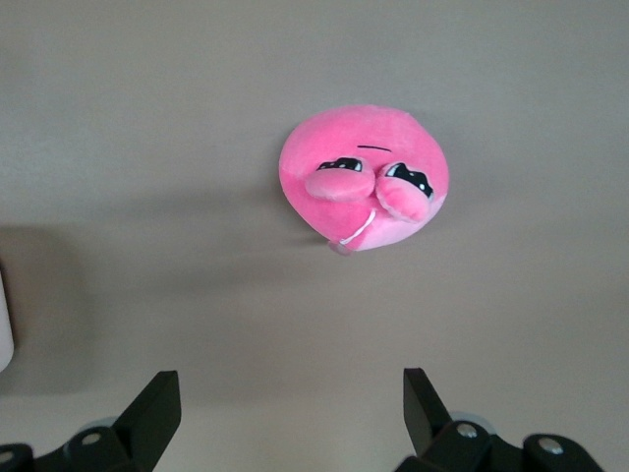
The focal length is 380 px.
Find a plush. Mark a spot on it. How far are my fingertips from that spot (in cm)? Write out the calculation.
Where the fingertips would meet: pixel (291, 376), depth ≈ 16.4 cm
Plush: pixel (366, 177), depth ≈ 31.6 cm
Ahead = object depth - fingertip depth = 31.6 - 16.4 = 15.2 cm
Right of the fingertips ≈ 5.2 cm
Down from the fingertips ≈ -11.0 cm
Total distance = √(ahead² + right² + down²) = √(15.2² + 5.2² + (-11.0)²) = 19.5 cm
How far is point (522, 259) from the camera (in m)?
0.523
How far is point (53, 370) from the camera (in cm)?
55.9
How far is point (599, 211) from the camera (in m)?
0.509
